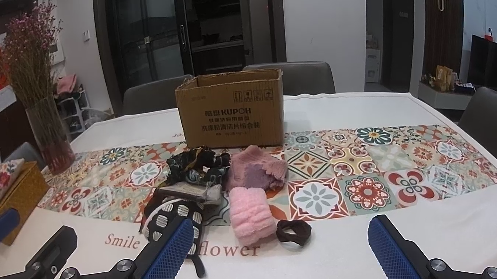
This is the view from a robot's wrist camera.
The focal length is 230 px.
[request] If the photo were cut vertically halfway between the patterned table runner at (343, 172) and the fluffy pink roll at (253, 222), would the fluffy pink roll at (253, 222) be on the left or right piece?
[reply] left
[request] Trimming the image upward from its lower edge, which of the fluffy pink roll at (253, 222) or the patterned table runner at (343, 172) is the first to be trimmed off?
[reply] the fluffy pink roll
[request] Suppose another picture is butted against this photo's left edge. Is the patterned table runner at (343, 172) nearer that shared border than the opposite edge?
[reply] no
